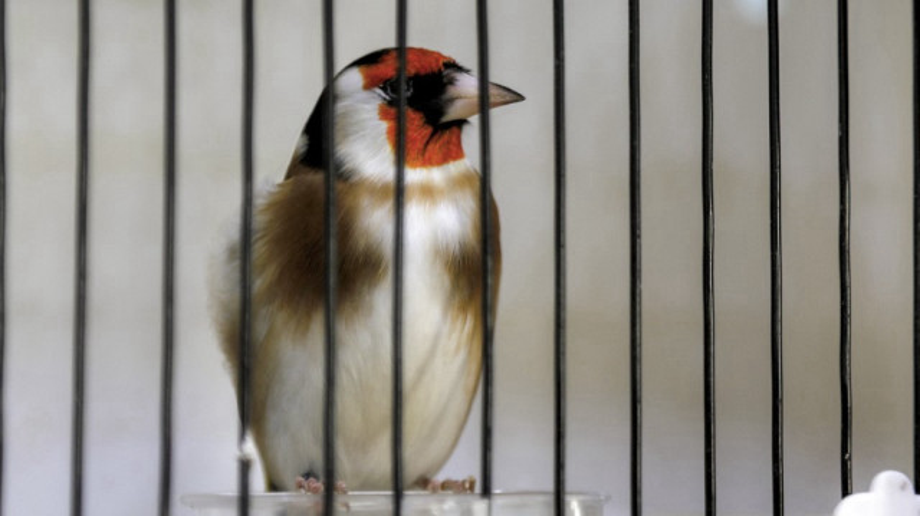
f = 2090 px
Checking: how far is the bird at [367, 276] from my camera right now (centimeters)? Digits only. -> 35.8
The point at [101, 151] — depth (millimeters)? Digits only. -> 381
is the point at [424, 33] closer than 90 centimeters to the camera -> yes
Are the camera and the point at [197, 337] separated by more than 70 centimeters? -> no
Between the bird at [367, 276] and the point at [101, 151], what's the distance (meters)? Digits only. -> 0.059
